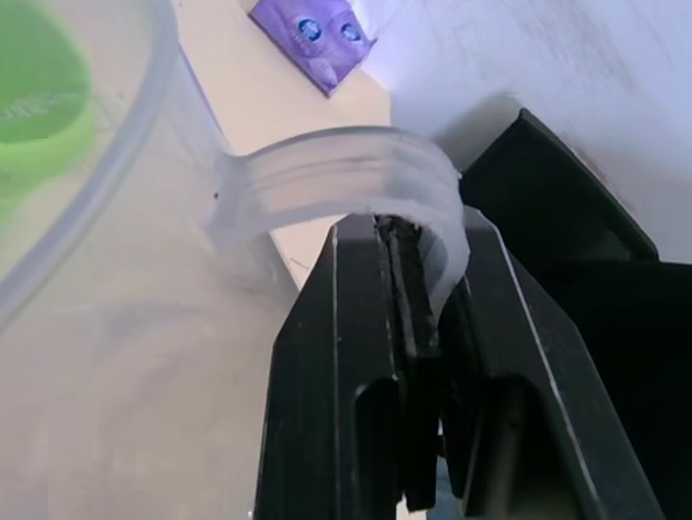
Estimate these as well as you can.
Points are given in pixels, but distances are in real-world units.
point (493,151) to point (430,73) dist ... 147 millimetres
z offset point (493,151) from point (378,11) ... 151 millimetres
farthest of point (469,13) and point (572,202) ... Point (572,202)
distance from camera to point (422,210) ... 66 millimetres
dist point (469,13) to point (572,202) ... 324 millimetres
